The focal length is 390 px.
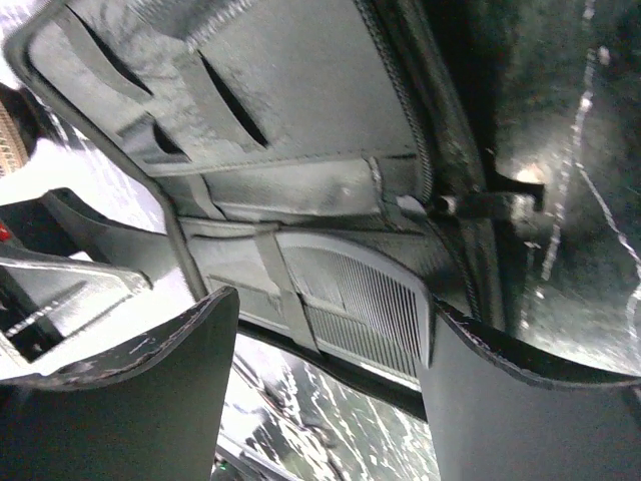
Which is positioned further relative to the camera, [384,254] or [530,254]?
[384,254]

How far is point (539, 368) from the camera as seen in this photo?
72 millimetres

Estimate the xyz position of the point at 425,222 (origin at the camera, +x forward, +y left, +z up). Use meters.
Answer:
(0.129, -0.033, 0.007)

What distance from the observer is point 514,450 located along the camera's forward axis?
0.07m

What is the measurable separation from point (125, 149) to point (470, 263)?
19.2 centimetres

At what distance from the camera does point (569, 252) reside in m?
0.11

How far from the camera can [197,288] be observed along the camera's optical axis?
0.941 feet

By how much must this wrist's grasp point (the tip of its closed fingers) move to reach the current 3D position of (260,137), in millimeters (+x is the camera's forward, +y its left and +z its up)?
(2, 23, 60)

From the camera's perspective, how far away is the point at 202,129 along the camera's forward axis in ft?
0.55

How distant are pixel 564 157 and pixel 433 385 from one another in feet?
0.23

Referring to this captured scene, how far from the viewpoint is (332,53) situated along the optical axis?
10.6 cm

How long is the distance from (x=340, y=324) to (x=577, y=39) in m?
0.14

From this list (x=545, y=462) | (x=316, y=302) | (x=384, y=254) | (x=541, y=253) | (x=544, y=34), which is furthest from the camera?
(x=316, y=302)

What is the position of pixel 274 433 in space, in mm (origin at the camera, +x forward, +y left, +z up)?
(370, 47, -179)

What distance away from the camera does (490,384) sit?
0.07 metres

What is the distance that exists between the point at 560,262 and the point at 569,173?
0.088 ft

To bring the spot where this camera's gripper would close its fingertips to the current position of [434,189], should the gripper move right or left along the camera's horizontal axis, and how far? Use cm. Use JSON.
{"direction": "right", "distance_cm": 3.6}

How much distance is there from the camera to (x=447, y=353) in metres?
0.10

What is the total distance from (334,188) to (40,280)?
0.18m

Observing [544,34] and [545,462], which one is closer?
[545,462]

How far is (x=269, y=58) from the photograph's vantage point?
0.12 metres

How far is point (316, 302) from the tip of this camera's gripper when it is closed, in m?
0.04

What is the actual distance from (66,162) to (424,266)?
43.2cm

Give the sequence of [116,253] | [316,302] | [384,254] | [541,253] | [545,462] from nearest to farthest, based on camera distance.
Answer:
[545,462] < [541,253] < [384,254] < [316,302] < [116,253]

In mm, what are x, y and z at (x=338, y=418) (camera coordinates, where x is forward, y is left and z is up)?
(263, -9, -117)

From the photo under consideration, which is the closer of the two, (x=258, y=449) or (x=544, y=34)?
(x=544, y=34)

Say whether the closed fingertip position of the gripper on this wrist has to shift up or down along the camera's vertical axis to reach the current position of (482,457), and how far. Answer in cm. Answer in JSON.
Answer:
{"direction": "down", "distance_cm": 2.4}
